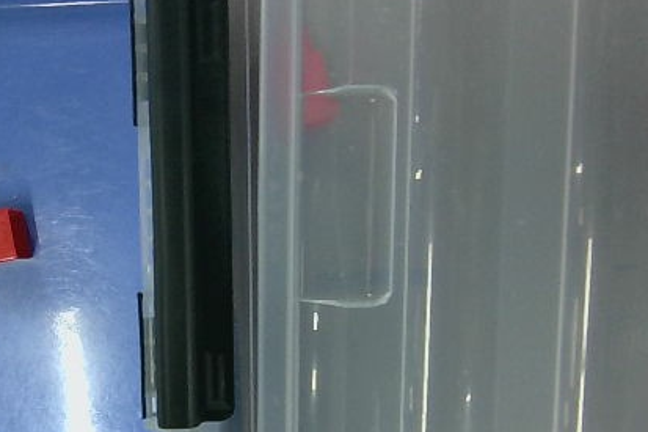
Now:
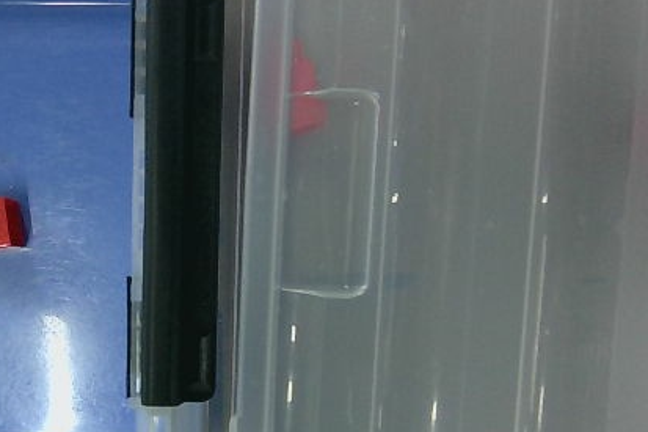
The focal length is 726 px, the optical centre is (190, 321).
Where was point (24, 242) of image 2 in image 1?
[31, 253]
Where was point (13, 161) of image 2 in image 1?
[15, 169]
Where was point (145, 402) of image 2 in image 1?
[161, 425]
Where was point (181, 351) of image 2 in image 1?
[197, 369]
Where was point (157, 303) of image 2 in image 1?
[170, 321]
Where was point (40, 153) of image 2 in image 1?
[42, 160]
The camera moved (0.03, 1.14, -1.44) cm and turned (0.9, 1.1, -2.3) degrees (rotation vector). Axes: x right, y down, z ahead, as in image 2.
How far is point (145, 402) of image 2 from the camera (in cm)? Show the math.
In image 1: (161, 425)
Lens distortion: small
With the camera's turn undone = (161, 425) rotated by (-0.9, -1.1, 2.3) degrees = (143, 435)
Disparity in y = 435 - 402 = 33 px
Pixels from centre = 435 - 321 = 114 px
Depth = (focal length · move down - pixels from centre · move ahead) / disparity = (726 · 1.14 - 114 · (-1.44)) / 33 = (827.64 - (-164.16)) / 33 = 991.8 / 33 = 30.1 cm
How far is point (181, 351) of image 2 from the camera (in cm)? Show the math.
In image 1: (197, 369)
Lens distortion: small
With the camera's turn undone = (197, 369) rotated by (-0.9, -1.1, 2.3) degrees = (181, 380)
Disparity in y = 380 - 351 = 29 px
Pixels from centre = 380 - 321 = 59 px
Depth = (focal length · move down - pixels from centre · move ahead) / disparity = (726 · 1.14 - 59 · (-1.44)) / 29 = (827.64 - (-84.96)) / 29 = 912.6 / 29 = 31.5 cm
